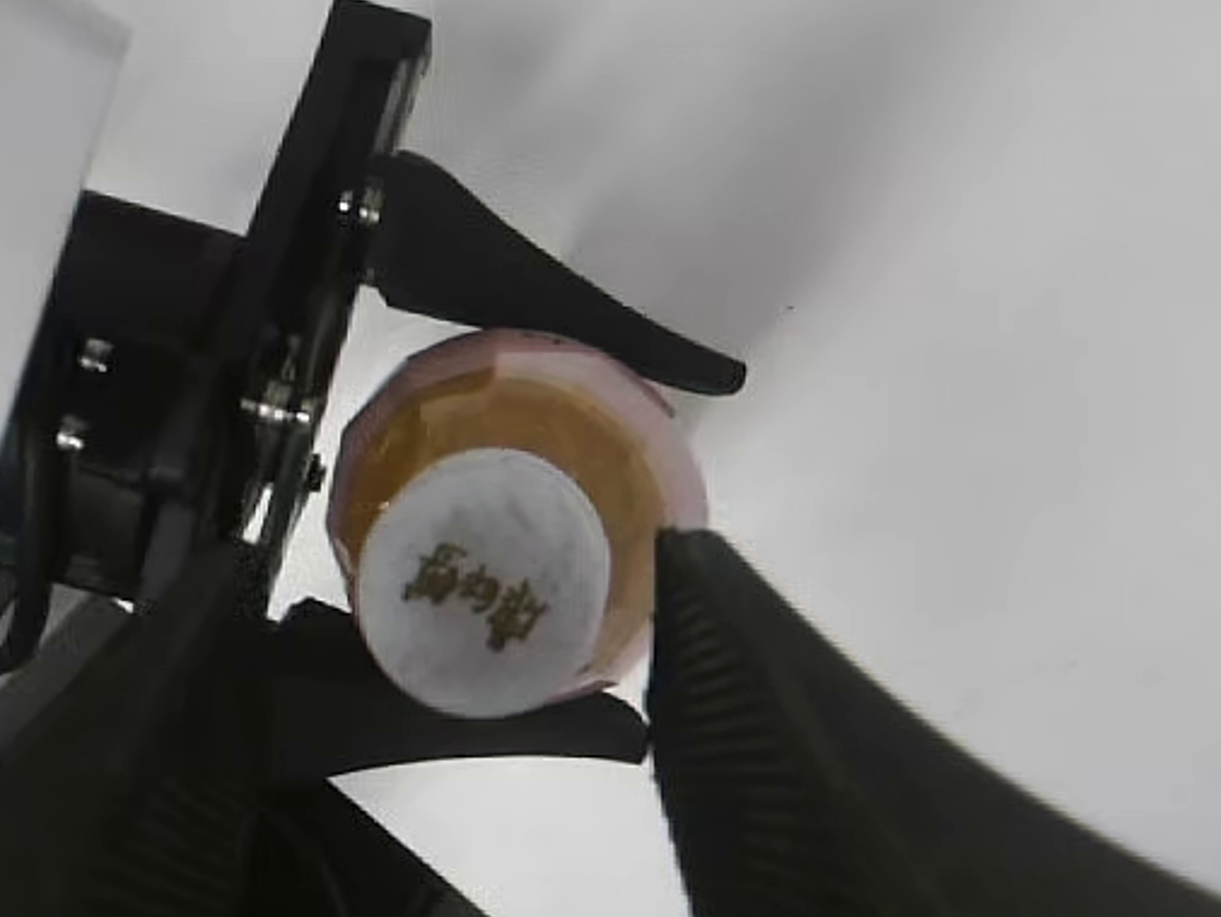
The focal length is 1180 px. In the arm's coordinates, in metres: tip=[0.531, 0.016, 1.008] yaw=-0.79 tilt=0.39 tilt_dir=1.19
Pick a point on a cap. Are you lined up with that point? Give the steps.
Cap: at (488, 580)
Where the gripper would land: (478, 589)
Offset right in the picture ~ 0.001 m
Offset up in the picture ~ 0.001 m
Picture right, in the arm's axes = (cos(yaw), sin(yaw)) = (cos(-0.79), sin(-0.79)) = (0.704, -0.710)
Picture up, in the arm's axes = (-sin(yaw), cos(yaw)) = (0.710, 0.704)
Move = offset right * picture right + offset up * picture up = 0.001 * (0.704, -0.710) + 0.001 * (0.710, 0.704) = (0.001, 0.000) m
Target = tip + move = (0.531, 0.016) + (0.001, 0.000) = (0.532, 0.016) m
Distance to move = sqrt(0.001**2 + 0.000**2) = 0.001 m
Lined up (within 0.02 m)? 0.001 < 0.02, so yes
